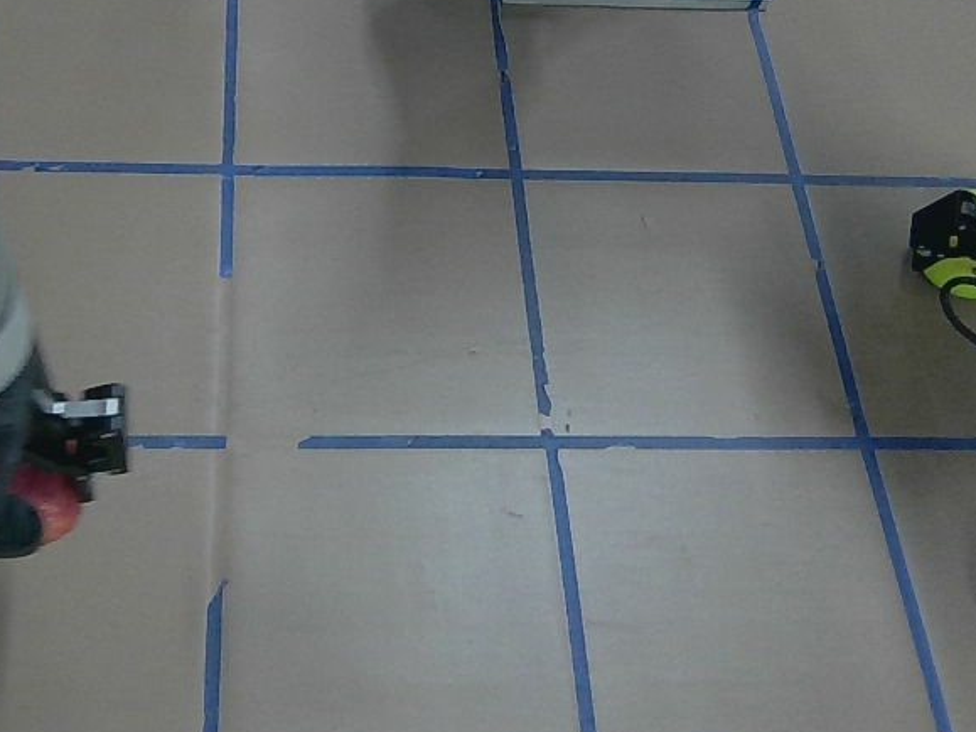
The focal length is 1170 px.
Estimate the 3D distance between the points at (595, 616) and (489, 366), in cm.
19.7
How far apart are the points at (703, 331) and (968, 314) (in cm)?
21.2
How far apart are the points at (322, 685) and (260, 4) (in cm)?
58.8
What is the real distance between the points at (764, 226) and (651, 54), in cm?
18.9
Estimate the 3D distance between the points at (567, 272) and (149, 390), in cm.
34.3
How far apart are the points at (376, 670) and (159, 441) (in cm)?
22.1
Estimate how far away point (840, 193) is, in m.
0.987
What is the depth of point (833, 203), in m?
0.983
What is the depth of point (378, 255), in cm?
94.0
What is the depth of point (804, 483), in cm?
85.9
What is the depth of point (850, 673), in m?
0.794
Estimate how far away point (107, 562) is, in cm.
80.6
